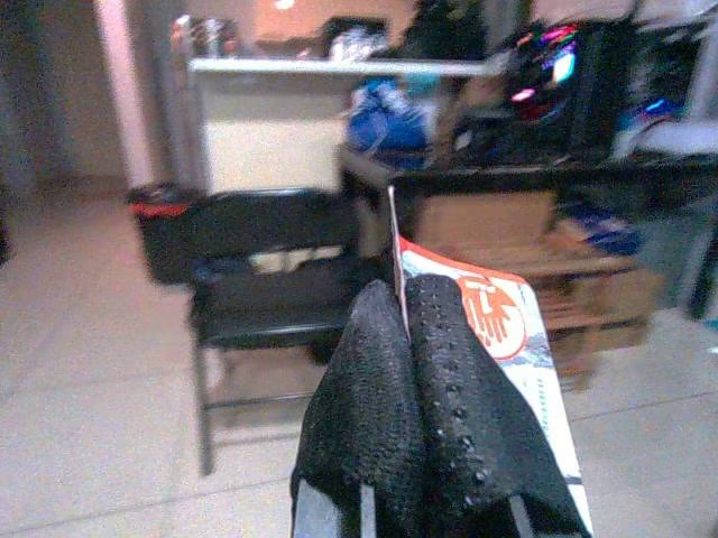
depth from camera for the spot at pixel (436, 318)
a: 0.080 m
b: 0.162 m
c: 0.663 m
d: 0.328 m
a
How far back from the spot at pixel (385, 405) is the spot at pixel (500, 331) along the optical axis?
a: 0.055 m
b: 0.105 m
a
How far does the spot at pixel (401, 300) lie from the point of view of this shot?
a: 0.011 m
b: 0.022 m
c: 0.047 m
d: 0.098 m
d
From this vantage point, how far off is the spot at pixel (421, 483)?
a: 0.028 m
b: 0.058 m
b
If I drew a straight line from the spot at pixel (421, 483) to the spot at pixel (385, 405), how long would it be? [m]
0.011 m
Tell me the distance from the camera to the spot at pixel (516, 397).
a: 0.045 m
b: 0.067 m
b
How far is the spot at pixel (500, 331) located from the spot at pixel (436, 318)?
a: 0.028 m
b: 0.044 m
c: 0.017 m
b
